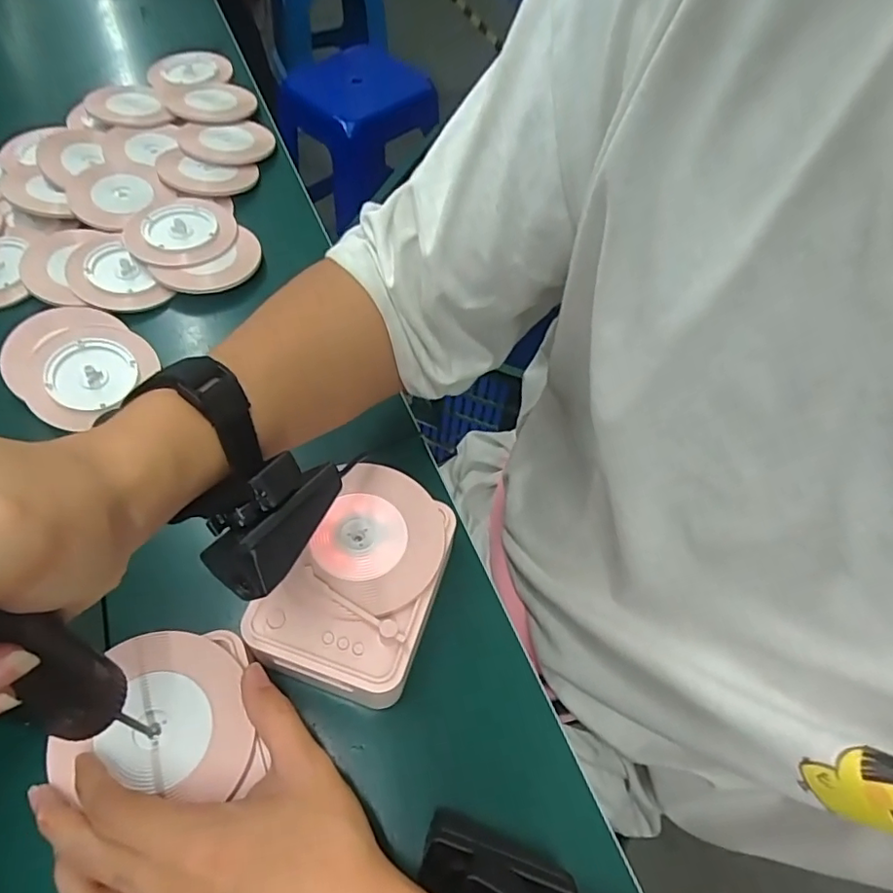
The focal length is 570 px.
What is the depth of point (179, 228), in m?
0.534
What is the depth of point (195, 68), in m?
0.701
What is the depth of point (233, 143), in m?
0.620
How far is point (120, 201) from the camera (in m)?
0.565
